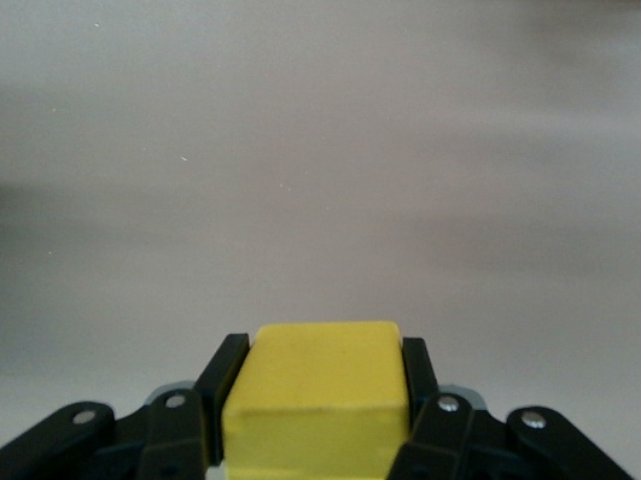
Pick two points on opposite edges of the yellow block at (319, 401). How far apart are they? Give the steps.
Real size ≈ 4.8 cm
Opposite edges: (226, 401), (408, 401)
Apparent size = 408 - 226 = 182 px
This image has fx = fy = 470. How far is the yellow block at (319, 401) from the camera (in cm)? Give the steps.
Distance from the camera = focal length * real size / apparent size = 470 * 4.8 / 182 = 12.4 cm
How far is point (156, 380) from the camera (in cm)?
55.1
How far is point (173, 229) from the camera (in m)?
0.492
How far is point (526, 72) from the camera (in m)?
0.452
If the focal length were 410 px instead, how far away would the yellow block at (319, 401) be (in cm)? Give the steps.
Distance from the camera = focal length * real size / apparent size = 410 * 4.8 / 182 = 10.8 cm
